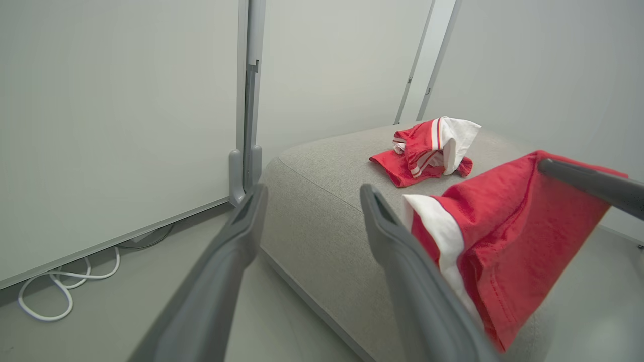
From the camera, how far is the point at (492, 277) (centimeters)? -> Around 17.3 cm.
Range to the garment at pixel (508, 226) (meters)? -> It's roughly 0.165 m from the lens.
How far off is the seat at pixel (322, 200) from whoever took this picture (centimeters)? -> The depth is 43.2 cm.
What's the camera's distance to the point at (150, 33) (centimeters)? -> Roughly 47.2 cm.
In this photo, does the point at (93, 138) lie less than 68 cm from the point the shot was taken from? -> yes
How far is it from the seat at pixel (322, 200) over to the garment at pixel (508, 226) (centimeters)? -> About 29.5 cm.
